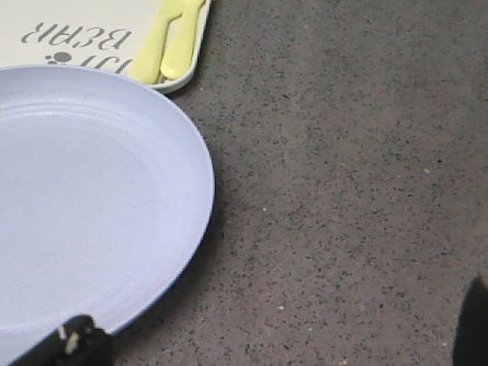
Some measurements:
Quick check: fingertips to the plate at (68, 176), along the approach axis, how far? 237 mm
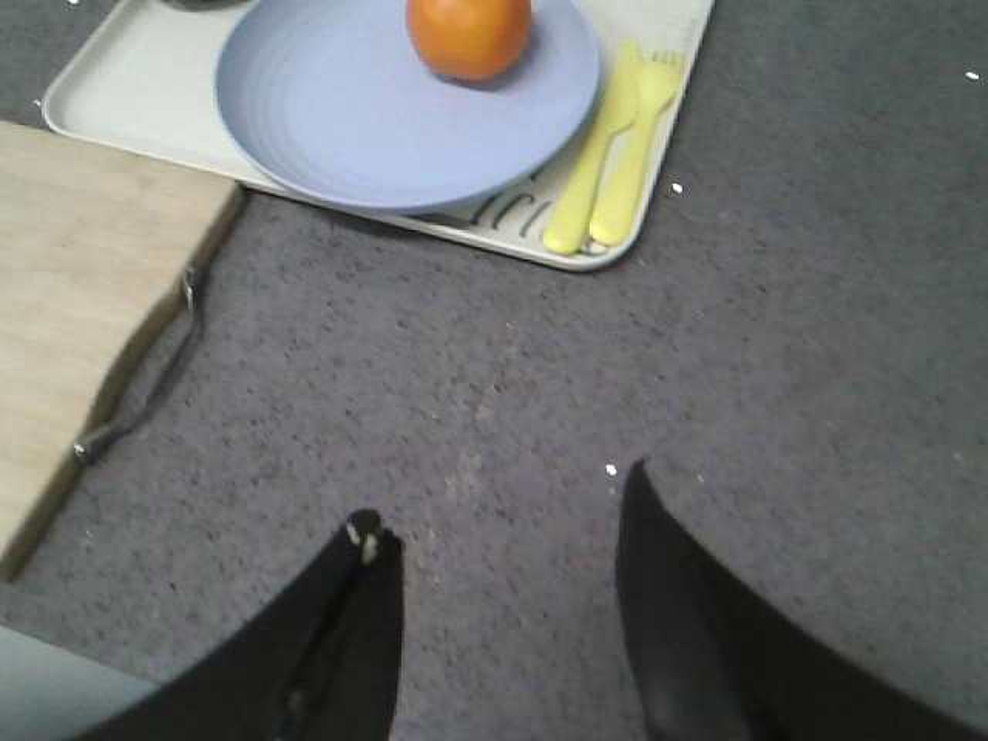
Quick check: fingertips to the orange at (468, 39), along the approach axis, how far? 361 mm
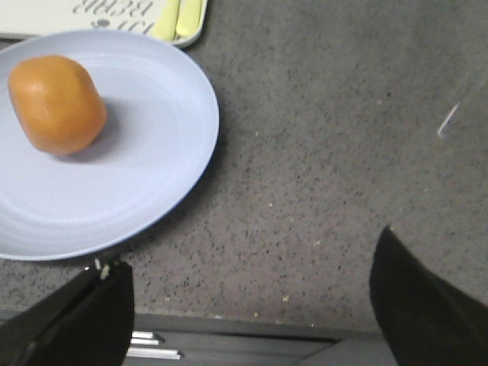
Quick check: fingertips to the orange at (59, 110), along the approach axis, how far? 154 mm
